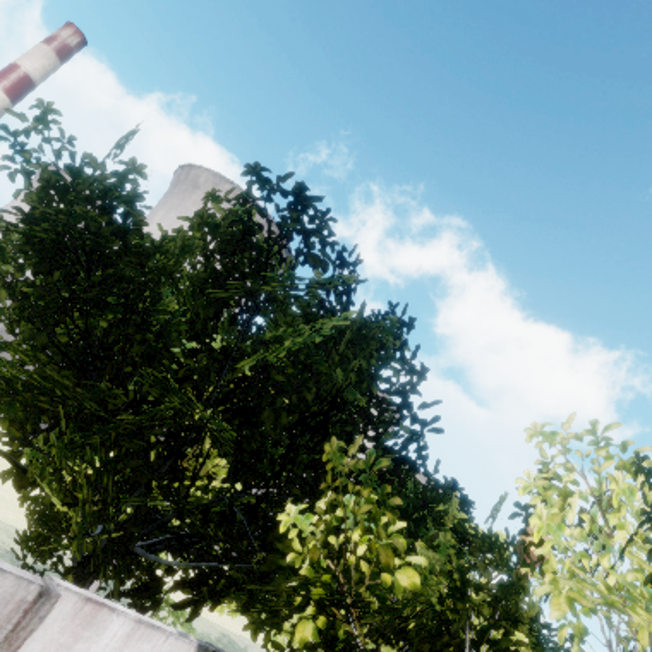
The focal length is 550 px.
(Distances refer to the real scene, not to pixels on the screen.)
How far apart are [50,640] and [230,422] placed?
10.8 feet

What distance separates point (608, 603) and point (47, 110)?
8.52 metres

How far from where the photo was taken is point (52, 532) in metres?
8.42

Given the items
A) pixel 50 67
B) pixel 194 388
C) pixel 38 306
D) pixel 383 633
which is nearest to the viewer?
pixel 383 633

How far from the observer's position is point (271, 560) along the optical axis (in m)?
6.30

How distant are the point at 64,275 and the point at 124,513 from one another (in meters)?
4.01

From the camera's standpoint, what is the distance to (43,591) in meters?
5.15

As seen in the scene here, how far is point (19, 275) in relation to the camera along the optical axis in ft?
35.0

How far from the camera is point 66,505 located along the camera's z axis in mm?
7510

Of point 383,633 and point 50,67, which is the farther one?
point 50,67

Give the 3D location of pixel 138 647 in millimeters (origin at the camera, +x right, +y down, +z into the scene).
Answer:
(-2117, 3603, 6288)

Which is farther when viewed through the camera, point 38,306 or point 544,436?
point 38,306

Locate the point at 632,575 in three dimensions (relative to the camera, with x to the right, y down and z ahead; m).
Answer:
(2.63, 2.14, 4.77)

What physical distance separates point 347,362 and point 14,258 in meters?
5.13

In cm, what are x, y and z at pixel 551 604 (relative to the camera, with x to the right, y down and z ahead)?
(220, 271, 542)

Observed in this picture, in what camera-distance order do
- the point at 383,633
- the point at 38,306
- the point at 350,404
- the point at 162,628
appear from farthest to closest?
the point at 350,404 → the point at 38,306 → the point at 162,628 → the point at 383,633

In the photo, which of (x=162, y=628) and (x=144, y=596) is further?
(x=144, y=596)

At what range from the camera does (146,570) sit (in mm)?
8780

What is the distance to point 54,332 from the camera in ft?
23.0

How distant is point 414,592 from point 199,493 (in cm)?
532

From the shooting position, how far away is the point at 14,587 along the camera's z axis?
495 centimetres

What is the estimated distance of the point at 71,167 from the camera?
24.4 ft

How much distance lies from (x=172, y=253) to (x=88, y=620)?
4992 mm
